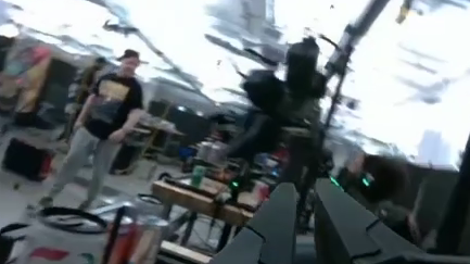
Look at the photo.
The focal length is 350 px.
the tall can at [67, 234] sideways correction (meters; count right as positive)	-0.155
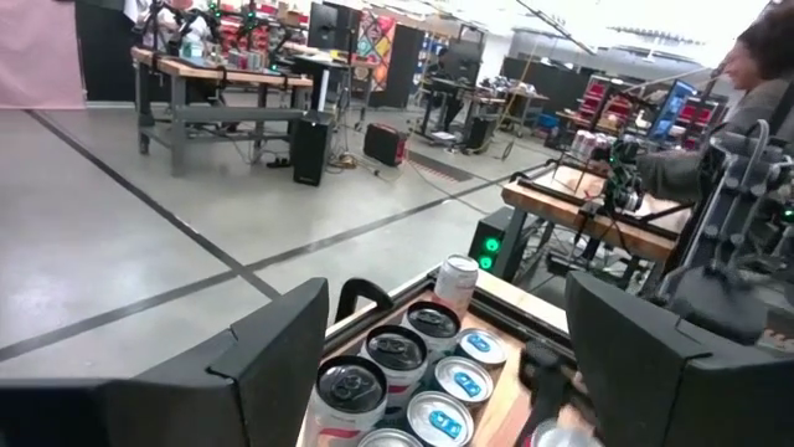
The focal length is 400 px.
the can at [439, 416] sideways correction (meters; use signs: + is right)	0.021
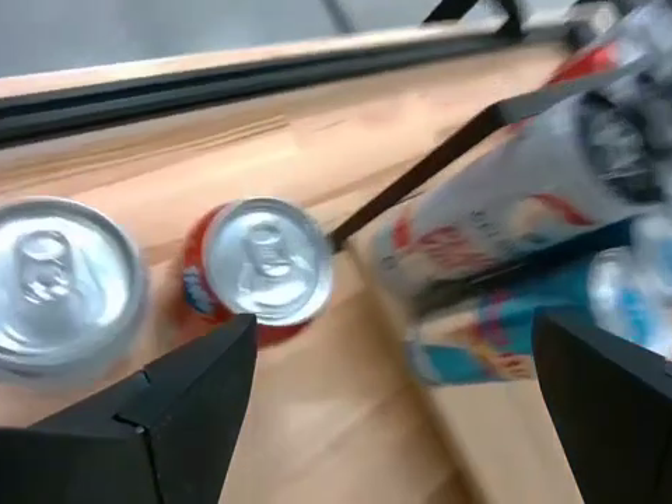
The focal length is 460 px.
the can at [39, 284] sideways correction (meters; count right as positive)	-0.106
